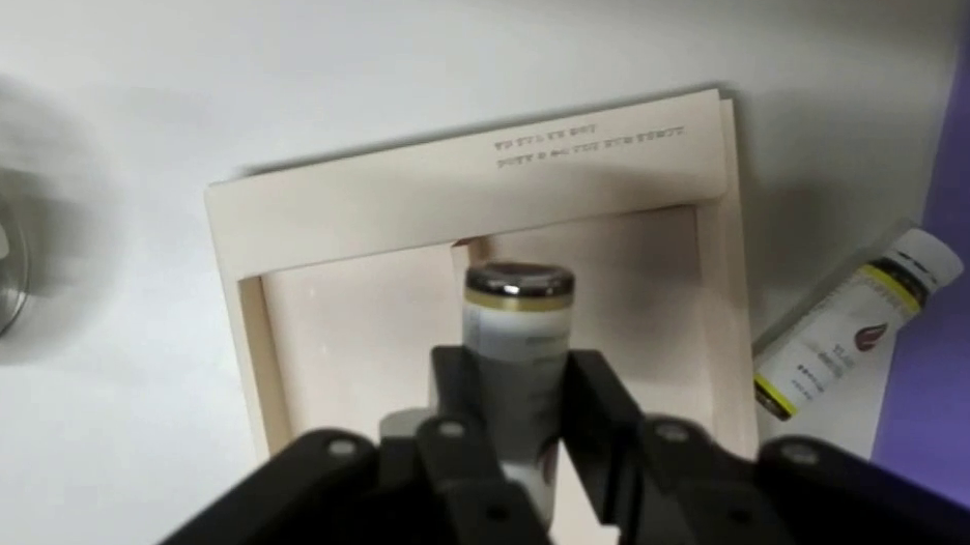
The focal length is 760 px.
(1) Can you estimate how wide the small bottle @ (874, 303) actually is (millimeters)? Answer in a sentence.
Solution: That'd be about 23 mm.
